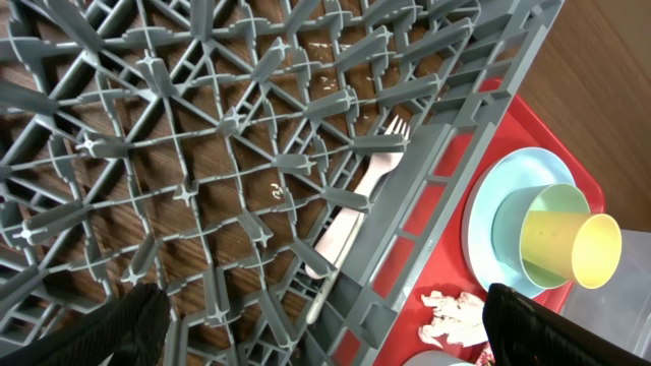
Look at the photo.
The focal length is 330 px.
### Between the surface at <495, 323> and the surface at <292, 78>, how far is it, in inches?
9.8 inches.

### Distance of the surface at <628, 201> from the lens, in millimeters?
491 millimeters.

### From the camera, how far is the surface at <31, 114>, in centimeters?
22.2 centimeters.

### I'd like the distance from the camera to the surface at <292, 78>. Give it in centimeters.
28.7 centimeters.

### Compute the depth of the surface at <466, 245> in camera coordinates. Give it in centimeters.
36.7 centimeters.

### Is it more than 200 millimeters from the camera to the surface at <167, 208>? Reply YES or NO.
YES.

